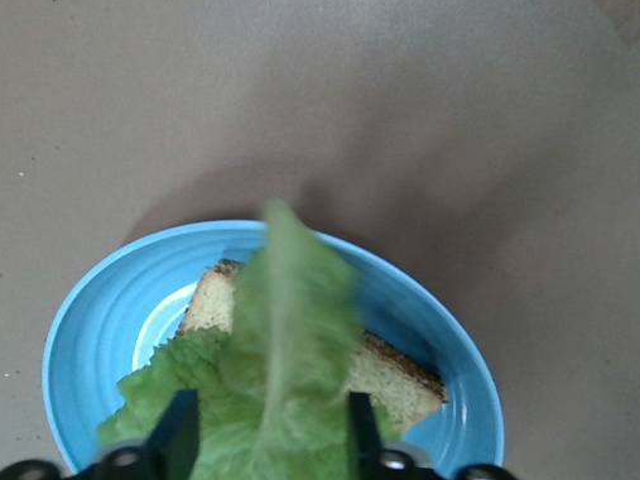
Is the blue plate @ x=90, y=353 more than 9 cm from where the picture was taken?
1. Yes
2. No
1.
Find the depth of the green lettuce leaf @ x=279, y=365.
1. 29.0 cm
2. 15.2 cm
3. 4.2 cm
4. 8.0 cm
2.
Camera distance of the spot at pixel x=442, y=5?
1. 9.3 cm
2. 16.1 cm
2.
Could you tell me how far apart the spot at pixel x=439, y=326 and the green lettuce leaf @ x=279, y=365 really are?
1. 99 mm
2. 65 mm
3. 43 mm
2.
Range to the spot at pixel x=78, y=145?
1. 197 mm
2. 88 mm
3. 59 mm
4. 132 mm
1.
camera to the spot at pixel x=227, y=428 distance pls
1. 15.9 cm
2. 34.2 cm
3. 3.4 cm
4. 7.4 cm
1.
